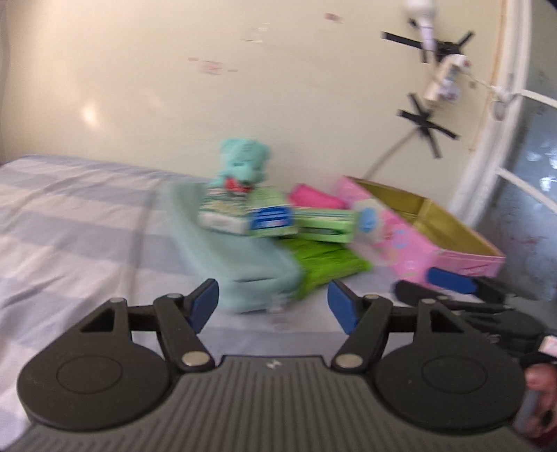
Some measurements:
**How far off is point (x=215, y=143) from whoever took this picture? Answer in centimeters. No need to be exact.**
About 48 cm.

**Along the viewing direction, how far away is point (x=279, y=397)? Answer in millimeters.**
That's 48 mm.

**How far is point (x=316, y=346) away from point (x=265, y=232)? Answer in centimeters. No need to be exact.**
approx 12 cm

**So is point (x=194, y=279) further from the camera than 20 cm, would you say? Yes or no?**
yes

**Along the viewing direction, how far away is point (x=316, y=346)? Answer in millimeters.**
210 mm, roughly.

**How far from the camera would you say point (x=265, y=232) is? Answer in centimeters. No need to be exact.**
I'd estimate 25 cm.

